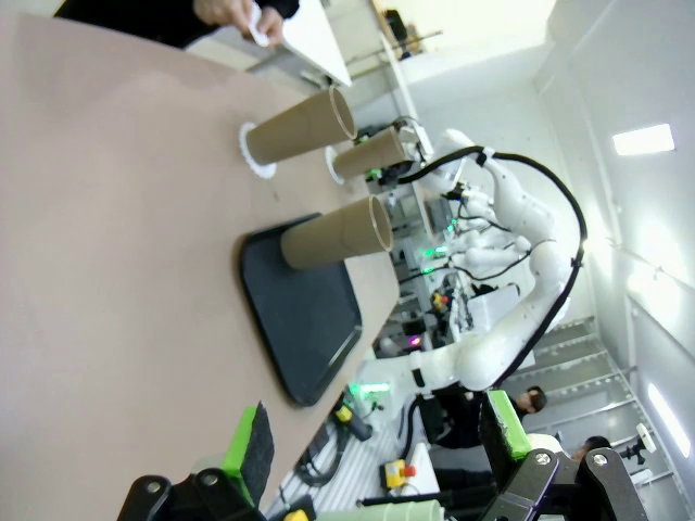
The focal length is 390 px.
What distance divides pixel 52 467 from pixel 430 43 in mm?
4866

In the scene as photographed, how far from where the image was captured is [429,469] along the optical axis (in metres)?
1.288

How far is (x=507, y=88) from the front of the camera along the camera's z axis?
4249 mm

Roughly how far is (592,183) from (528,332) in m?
3.794

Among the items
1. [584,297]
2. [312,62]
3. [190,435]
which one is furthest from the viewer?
[584,297]

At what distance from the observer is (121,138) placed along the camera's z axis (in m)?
0.355

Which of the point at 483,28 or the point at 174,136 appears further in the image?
the point at 483,28

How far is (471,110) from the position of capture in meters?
4.462

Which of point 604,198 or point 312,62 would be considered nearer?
point 312,62

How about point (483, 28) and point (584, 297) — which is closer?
point (483, 28)

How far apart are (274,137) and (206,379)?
0.366m

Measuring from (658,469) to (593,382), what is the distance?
4.717ft

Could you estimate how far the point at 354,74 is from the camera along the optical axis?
382.7 cm

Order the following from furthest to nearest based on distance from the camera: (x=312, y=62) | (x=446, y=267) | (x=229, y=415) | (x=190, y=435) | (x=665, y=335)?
(x=665, y=335), (x=446, y=267), (x=312, y=62), (x=229, y=415), (x=190, y=435)

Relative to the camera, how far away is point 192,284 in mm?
416

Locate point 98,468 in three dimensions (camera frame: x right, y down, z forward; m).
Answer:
(-0.201, 0.162, 0.243)

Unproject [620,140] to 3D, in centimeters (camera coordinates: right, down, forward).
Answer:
(243.7, -113.1, 282.3)

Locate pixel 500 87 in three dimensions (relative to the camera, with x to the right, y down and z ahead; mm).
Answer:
(1787, -2114, 4101)

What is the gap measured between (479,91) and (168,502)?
4.877m

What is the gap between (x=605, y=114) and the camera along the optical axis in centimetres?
295.6

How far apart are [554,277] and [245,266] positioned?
75.7cm

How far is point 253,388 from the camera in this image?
46.3cm

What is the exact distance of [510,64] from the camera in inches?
137.75
